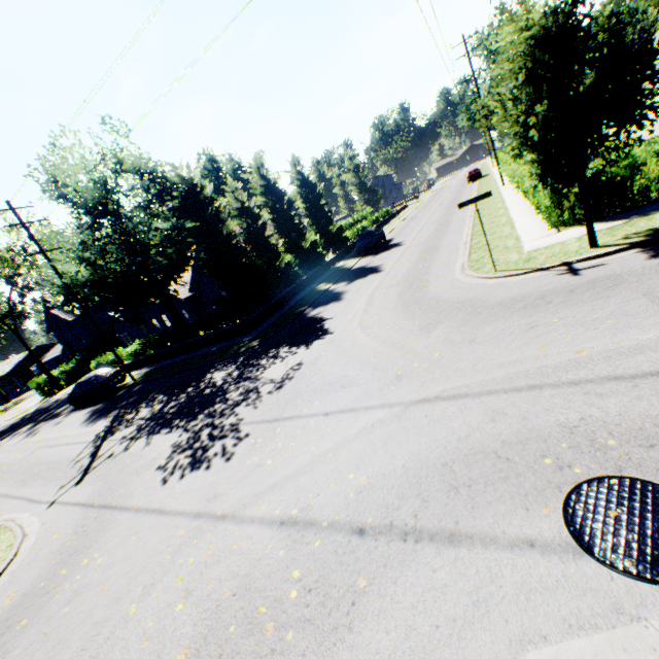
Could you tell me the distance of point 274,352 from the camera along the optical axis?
13.8 meters

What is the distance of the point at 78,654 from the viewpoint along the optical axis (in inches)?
182

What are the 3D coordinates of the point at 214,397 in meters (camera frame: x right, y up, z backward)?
(-4.16, -2.48, -11.93)

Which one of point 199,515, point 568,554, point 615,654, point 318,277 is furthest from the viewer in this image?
point 318,277

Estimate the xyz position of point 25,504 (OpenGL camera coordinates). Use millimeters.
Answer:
(-9884, -5669, -10703)

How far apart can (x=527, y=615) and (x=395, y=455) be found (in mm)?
2606

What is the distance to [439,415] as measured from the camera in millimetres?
5836

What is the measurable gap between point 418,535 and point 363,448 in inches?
78.1

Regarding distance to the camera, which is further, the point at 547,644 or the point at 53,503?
the point at 53,503

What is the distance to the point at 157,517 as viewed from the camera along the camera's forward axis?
6785 millimetres

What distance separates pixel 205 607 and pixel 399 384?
5.01 metres

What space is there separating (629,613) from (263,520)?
4.53m

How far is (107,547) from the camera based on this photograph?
6.60 m

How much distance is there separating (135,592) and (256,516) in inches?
83.8

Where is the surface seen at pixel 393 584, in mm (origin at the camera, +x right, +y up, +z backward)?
(715, -2831, -3660)

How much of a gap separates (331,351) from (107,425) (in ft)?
37.4

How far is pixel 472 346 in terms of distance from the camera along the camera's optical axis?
7438 mm

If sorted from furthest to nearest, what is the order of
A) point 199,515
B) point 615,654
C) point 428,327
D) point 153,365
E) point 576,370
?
point 153,365
point 428,327
point 199,515
point 576,370
point 615,654

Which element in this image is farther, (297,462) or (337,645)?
(297,462)

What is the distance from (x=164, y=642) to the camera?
4.23 meters

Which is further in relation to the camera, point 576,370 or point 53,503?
point 53,503

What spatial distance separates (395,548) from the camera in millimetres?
4016

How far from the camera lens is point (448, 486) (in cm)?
447
